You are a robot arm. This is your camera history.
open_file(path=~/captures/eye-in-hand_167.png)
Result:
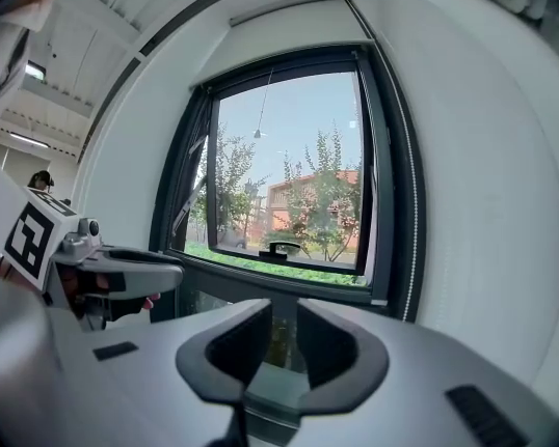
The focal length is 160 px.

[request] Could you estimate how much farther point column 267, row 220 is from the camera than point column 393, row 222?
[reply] ~345 millimeters
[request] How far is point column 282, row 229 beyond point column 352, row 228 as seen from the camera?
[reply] ~99 millimeters
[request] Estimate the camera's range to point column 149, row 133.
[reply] ~413 millimeters
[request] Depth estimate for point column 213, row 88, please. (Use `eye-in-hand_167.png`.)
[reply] ~555 millimeters
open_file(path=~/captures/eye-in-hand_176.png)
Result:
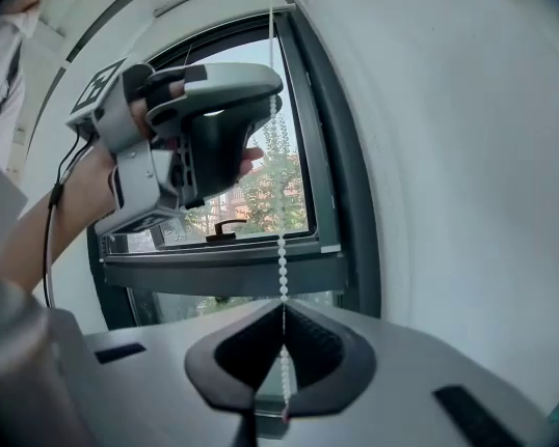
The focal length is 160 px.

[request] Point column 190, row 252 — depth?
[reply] ~300 millimeters
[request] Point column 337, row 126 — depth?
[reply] ~219 millimeters
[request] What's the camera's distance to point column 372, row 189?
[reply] ~202 millimeters
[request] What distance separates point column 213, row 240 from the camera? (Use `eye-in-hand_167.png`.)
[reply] ~718 millimeters
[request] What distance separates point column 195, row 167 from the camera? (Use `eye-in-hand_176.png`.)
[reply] ~134 millimeters
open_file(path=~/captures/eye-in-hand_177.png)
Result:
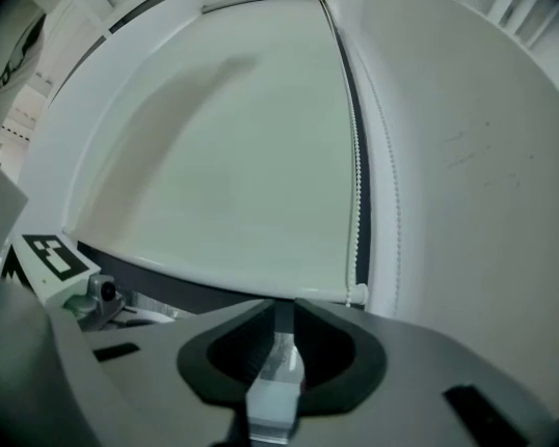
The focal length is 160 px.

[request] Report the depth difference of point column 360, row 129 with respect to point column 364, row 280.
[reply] ~34 millimeters
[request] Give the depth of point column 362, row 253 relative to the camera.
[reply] ~199 millimeters
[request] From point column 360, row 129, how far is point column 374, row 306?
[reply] ~277 millimeters
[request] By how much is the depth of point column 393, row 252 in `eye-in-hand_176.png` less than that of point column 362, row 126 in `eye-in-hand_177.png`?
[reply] 60 millimeters
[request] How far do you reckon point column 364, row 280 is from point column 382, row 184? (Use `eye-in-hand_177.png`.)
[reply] ~134 millimeters
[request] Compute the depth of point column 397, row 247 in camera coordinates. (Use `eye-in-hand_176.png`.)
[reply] ~159 millimeters
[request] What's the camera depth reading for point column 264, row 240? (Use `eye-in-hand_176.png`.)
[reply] ~516 millimeters
